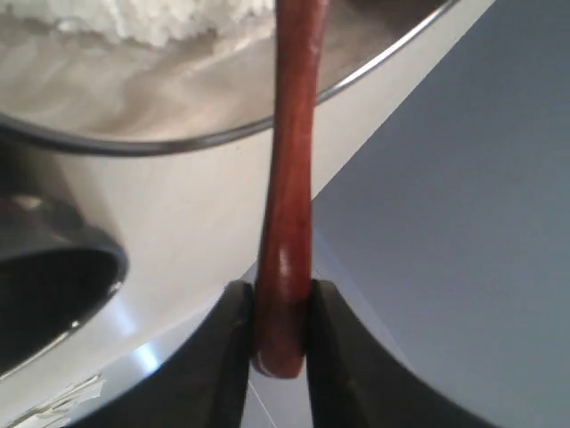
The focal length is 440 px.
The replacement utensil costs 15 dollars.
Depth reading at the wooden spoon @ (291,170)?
The z-distance from the camera to the wooden spoon @ (291,170) is 9.6 cm.
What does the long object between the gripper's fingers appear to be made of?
Polished wood
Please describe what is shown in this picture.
A gripper with dark fingers holds a reddish-brown wooden handle beside a dark-rimmed bowl containing a white, rice-like food, with another dark, round-rimmed object at the left.
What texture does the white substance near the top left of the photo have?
Grainy and lumpy
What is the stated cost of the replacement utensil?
15 dollars
